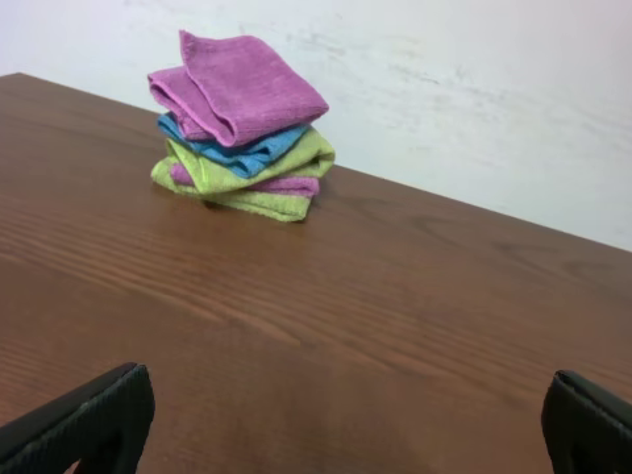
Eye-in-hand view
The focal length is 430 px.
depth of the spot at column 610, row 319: 44.0 cm
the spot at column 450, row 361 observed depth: 34.1 cm
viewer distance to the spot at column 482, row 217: 58.2 cm
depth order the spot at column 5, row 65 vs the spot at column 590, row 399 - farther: the spot at column 5, row 65
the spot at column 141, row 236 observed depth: 39.5 cm
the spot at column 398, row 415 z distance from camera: 29.0 cm
